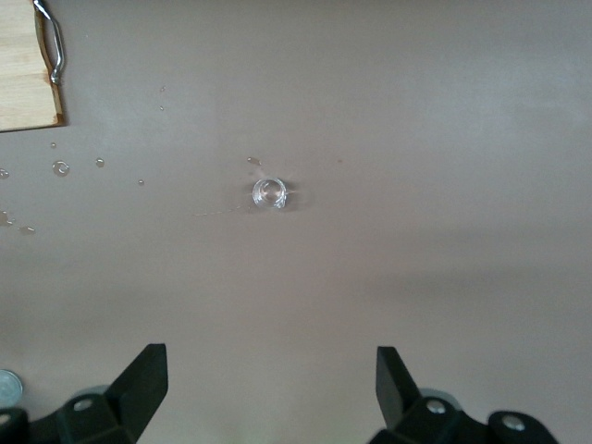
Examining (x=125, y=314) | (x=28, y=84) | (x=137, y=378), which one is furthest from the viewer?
(x=125, y=314)

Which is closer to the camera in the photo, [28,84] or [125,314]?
[28,84]

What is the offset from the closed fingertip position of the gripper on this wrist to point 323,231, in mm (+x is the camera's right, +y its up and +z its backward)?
(52, 46, -424)

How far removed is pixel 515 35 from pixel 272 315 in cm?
58.2

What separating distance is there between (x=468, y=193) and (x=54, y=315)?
732 millimetres

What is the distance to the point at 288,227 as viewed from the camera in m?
0.587

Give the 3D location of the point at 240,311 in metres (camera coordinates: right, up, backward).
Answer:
(-0.100, -0.151, -0.614)

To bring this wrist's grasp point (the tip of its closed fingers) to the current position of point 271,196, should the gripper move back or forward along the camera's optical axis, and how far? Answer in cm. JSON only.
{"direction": "forward", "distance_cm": 41.1}

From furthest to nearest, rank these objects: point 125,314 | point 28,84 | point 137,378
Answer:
point 125,314, point 28,84, point 137,378

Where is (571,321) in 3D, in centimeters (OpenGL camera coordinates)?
(47.1, -16.9, -61.2)

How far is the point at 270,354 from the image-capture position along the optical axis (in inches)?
24.74

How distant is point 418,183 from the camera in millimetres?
572

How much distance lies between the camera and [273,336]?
0.622 meters

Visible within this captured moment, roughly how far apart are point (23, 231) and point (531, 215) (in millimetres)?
840

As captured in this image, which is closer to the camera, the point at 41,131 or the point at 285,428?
the point at 41,131

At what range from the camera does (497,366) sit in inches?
24.73

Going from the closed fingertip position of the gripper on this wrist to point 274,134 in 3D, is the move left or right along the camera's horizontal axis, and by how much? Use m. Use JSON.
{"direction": "left", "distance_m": 0.027}

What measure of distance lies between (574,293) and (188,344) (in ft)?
2.201

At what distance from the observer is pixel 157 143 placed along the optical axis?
1.850 feet

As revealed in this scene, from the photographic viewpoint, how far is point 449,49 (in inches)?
21.10

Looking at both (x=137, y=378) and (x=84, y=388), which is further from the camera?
(x=84, y=388)

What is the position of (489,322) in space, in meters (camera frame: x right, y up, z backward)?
(0.331, -0.171, -0.613)

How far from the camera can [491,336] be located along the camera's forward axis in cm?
61.8

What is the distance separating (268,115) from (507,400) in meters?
0.650

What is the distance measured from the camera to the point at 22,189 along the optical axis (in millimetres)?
578

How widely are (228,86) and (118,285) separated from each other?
1.240 feet

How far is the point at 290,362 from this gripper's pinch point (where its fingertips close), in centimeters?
50.2
